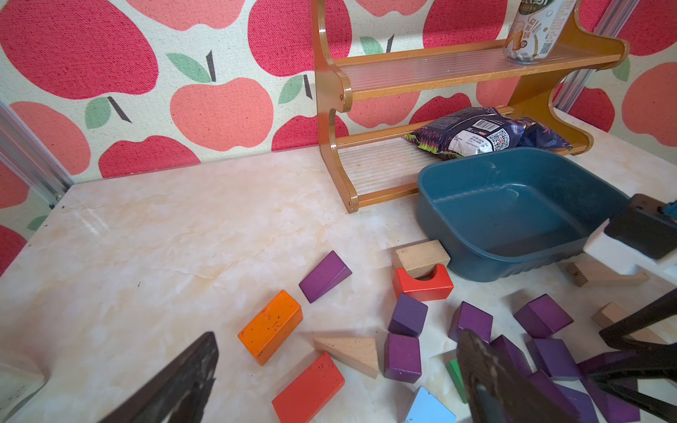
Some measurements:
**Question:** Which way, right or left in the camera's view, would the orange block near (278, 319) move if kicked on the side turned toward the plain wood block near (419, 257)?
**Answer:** left

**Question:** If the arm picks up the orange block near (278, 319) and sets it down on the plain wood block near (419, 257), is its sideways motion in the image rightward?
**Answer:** yes

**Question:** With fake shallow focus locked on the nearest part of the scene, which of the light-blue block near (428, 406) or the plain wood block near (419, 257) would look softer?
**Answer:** the plain wood block

